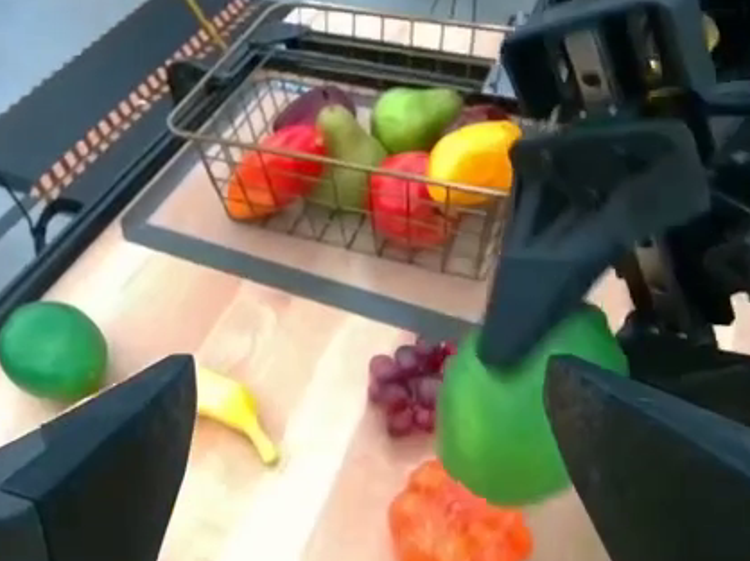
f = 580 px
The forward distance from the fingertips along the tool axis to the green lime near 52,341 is 26.6 cm.
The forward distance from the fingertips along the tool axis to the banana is 24.8 cm.
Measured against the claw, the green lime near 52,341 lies left.
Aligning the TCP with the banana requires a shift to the left.
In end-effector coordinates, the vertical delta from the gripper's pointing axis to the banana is 15.9 cm down.
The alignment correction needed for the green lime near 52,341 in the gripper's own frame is 19.5 cm left and 12.1 cm down.
